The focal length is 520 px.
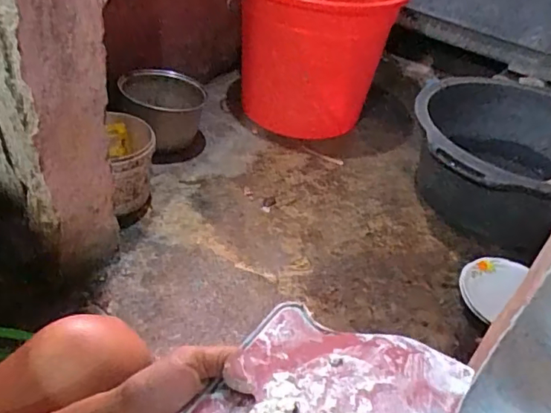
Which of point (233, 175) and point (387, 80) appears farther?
point (387, 80)

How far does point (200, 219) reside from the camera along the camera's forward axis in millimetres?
1172

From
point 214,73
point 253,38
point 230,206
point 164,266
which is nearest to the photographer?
point 164,266

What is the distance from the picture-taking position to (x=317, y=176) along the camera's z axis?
1.374 m

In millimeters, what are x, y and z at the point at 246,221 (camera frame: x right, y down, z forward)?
(-67, 35, 1199)

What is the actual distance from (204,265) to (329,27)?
680mm

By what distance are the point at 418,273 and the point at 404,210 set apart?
20.9cm

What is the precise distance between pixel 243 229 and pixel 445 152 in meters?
0.489

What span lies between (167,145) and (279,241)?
15.42 inches

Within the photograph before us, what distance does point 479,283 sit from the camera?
1.157 m

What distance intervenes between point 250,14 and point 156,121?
0.363m

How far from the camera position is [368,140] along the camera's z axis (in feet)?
5.125

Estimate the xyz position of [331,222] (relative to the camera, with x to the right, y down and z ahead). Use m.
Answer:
(0.132, 0.038, 1.245)

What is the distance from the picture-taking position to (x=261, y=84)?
61.65 inches

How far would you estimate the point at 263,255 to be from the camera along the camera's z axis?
112.2 cm

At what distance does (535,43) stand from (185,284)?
5.220 ft

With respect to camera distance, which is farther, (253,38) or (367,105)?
(367,105)

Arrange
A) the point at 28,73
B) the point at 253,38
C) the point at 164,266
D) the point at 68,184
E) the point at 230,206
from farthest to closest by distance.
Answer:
the point at 253,38 → the point at 230,206 → the point at 164,266 → the point at 68,184 → the point at 28,73

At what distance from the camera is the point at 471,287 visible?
1.159 m

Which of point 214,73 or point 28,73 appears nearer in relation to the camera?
point 28,73

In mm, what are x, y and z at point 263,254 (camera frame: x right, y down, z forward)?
(-26, 103, 1123)

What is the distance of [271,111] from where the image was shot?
64.41 inches

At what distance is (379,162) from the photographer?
1.494 m
